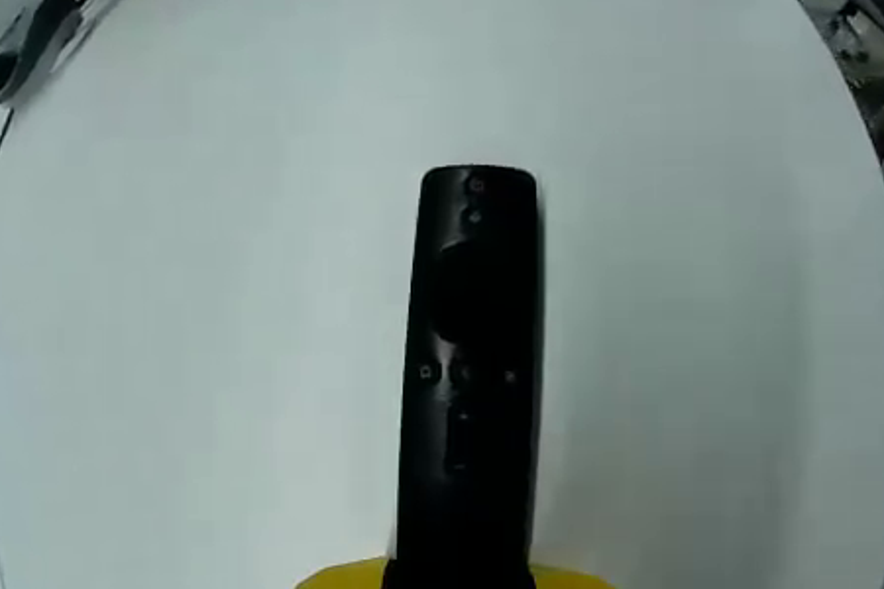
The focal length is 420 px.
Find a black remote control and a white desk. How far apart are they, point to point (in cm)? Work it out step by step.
Black remote control: pixel (468, 401), depth ≈ 10.7 cm
White desk: pixel (207, 244), depth ≈ 13.9 cm
Gap across the image ≈ 11.8 cm
Depth gap = 13.9 - 10.7 = 3.2 cm
Total distance = √(gap across the image² + depth gap²) = √(11.8² + 3.2²) = 12.2 cm
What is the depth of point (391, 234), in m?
0.14
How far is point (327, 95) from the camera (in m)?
0.14
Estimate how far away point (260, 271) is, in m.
0.14
